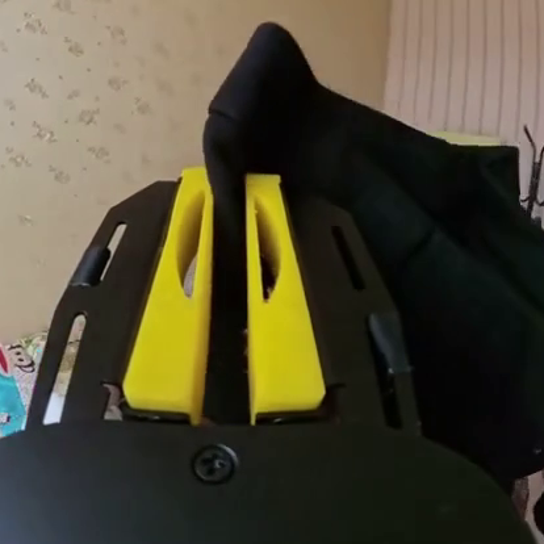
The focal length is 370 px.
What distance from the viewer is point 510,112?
2.00 metres

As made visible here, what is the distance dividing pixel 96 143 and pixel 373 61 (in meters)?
2.11

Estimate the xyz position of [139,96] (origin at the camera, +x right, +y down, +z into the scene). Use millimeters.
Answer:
(-632, -820, 1537)

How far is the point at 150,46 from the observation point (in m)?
1.46

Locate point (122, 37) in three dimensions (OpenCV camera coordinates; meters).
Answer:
(-0.686, -1.055, 1.357)

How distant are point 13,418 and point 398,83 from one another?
309.5 centimetres

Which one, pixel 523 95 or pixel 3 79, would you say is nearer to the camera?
pixel 3 79

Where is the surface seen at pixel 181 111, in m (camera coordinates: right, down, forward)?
(-0.456, -0.808, 1.703)

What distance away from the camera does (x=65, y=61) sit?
1243 millimetres

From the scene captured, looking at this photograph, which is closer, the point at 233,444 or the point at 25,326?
the point at 233,444

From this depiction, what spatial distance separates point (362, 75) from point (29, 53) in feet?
7.19

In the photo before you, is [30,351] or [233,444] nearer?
[233,444]

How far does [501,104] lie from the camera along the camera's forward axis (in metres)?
2.02

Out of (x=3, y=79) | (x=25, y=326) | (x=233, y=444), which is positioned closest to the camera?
(x=233, y=444)

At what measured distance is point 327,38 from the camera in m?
2.08

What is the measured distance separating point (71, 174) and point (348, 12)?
2.13m

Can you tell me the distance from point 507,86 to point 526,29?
418 mm

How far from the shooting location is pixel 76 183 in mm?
1509

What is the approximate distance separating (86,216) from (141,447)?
5.841ft

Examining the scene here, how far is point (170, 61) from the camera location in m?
1.55

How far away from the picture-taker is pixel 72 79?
51.23 inches

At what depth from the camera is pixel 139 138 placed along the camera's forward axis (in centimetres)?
162.5

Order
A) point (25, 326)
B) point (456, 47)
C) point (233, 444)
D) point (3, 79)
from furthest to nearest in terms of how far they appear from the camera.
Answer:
point (456, 47) > point (25, 326) > point (3, 79) > point (233, 444)
